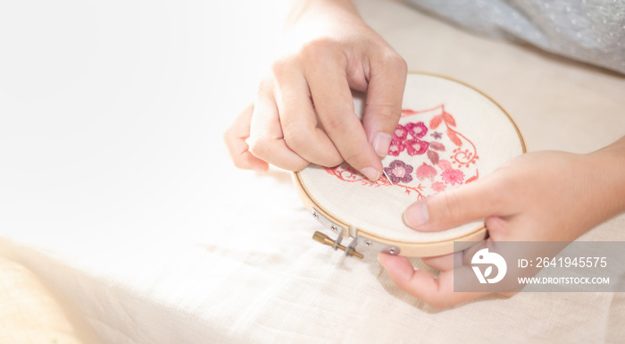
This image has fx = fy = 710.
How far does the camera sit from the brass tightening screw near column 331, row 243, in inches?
approximately 18.6 in
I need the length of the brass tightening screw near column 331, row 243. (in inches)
approximately 1.4 in
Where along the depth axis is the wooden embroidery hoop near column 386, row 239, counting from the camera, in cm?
approximately 44.5 cm
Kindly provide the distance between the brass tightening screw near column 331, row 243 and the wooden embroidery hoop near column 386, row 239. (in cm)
approximately 4.3 cm
